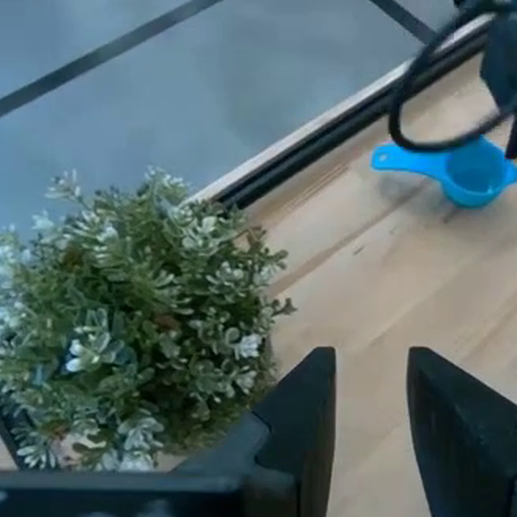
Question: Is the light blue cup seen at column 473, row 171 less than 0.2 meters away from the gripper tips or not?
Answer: no

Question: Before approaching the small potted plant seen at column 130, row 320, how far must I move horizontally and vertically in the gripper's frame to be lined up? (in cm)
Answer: It's 11 centimeters left and 4 centimeters down in the gripper's frame.

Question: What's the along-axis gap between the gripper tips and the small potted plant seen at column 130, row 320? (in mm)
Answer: Approximately 123 millimeters.

